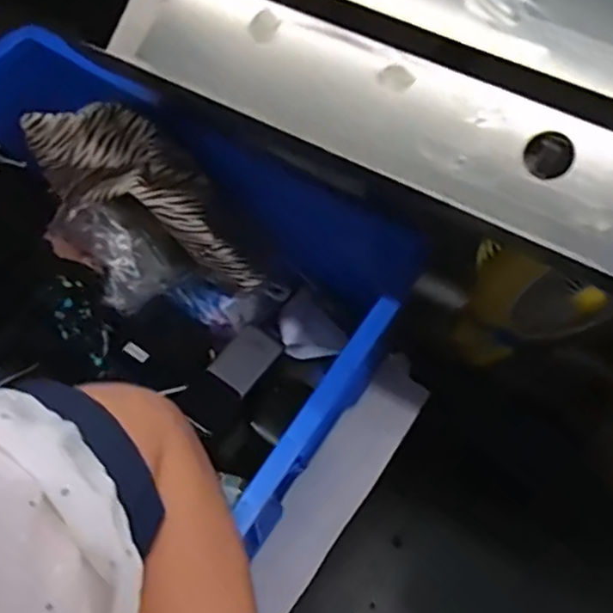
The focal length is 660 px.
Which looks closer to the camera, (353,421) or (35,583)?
(35,583)

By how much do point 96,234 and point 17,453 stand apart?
0.430 metres

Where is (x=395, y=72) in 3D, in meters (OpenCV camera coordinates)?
(0.076, -0.200, 0.563)

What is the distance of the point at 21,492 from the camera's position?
0.218 meters

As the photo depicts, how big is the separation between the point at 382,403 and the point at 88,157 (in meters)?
0.391

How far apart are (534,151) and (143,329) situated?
1.318ft

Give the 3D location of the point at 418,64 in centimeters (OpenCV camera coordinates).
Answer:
(9.5, -20.6, 56.3)

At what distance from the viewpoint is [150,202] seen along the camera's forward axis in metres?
0.606

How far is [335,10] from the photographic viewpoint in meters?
0.595

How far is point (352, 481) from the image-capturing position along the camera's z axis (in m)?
0.673

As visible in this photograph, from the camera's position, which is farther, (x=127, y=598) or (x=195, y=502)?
(x=195, y=502)

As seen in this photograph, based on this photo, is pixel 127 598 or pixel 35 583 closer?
pixel 35 583

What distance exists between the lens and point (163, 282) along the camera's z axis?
66.9cm

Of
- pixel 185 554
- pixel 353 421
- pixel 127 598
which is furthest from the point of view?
pixel 353 421

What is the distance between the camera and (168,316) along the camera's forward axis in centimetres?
67.6

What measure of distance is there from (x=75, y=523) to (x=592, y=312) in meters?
0.678

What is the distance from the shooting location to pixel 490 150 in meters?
0.538

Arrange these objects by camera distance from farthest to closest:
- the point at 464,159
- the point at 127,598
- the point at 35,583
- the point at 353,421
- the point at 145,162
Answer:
the point at 353,421, the point at 145,162, the point at 464,159, the point at 127,598, the point at 35,583

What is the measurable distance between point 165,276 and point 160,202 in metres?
0.090

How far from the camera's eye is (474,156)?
541 mm

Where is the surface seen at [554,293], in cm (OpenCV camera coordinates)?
(27.9, -1.4, 74.4)

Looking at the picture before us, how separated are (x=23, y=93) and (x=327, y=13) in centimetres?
34.5

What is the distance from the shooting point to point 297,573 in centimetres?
64.4
